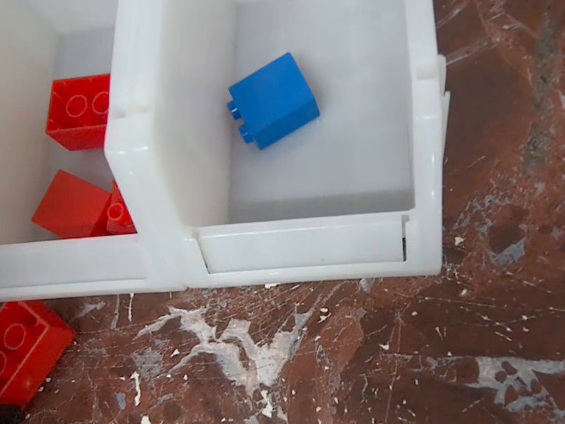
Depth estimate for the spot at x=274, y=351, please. Maybe 23.4cm.
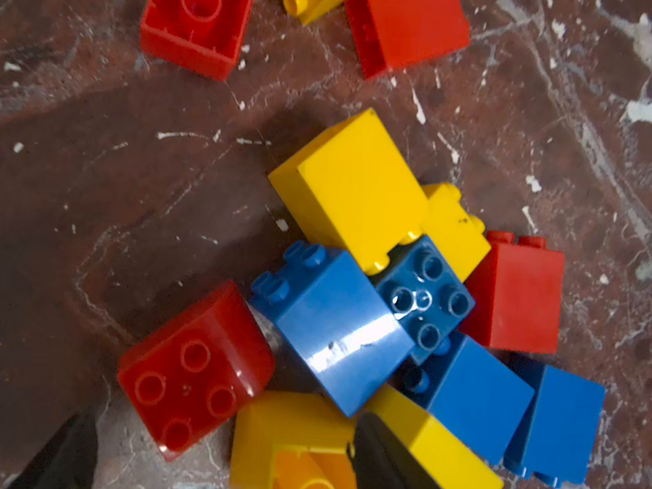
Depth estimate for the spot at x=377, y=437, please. Maybe 9.3cm.
